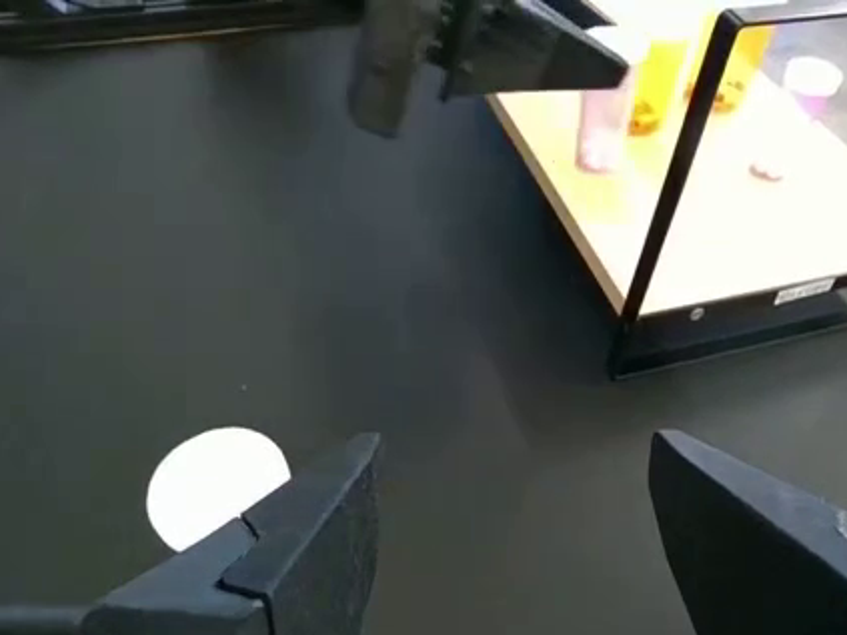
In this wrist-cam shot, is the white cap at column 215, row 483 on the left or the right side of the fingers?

Left, judging by the image.

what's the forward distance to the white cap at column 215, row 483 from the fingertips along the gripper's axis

0.150m more.

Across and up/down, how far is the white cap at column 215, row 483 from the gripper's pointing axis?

The gripper should go 0.123m to the left and 0.095m down.

